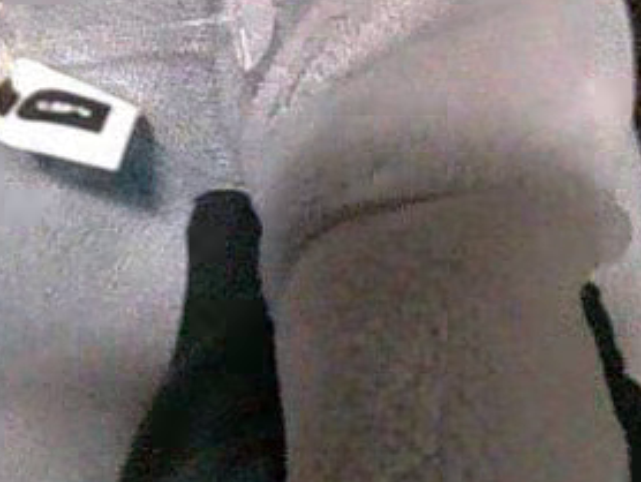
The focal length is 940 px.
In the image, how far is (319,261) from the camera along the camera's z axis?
0.210 feet

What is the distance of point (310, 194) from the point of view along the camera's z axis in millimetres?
69

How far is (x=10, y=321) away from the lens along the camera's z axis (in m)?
0.104

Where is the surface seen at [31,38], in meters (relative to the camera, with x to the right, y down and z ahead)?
(-0.033, -0.023, 0.105)

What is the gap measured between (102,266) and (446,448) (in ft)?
0.190

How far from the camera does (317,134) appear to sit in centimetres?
7.2

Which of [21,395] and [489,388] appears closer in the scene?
[489,388]

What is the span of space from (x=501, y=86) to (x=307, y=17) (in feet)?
0.067

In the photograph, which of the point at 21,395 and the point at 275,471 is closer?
the point at 275,471

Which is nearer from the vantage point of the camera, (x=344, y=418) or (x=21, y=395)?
(x=344, y=418)

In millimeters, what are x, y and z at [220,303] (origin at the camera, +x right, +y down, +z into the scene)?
(-8, 5, 70)

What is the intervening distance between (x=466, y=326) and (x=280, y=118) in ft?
0.089

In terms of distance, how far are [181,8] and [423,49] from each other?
0.114 ft

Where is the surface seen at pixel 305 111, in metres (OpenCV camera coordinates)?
(-0.001, -0.010, 0.075)

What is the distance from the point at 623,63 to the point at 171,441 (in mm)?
48

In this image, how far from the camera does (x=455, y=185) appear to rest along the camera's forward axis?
2.55 inches

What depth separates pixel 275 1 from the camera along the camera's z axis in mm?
86

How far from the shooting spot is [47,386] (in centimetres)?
10.1

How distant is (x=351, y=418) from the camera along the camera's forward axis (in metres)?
0.058

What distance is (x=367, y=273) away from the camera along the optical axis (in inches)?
2.41
